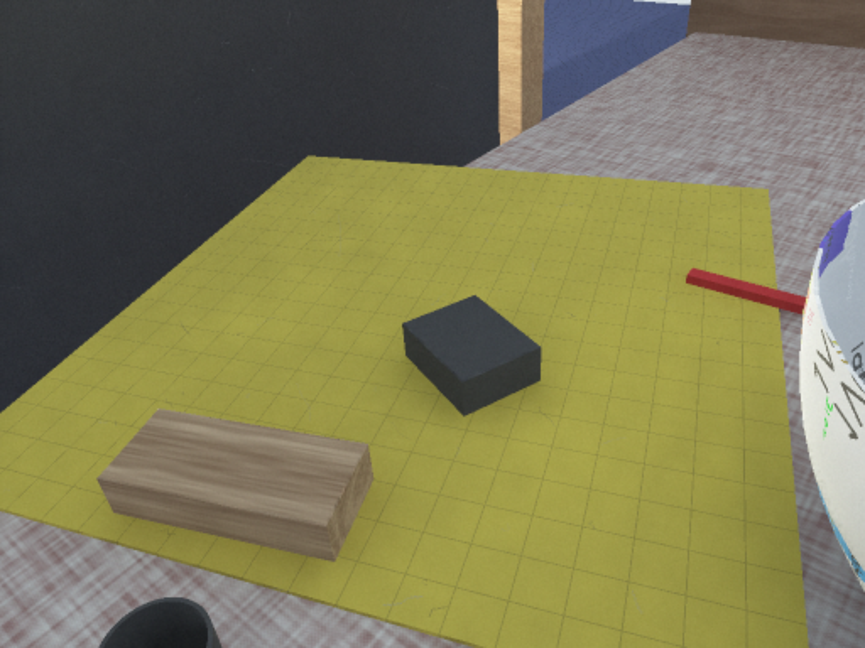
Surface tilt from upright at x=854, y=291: 15 degrees
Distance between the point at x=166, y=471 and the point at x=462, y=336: 159 mm
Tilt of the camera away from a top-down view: 55 degrees
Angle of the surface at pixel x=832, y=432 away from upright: 8 degrees
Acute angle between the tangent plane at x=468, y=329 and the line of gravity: 90 degrees
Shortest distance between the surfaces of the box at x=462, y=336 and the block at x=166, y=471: 58 mm
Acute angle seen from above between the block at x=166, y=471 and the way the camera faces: 71 degrees
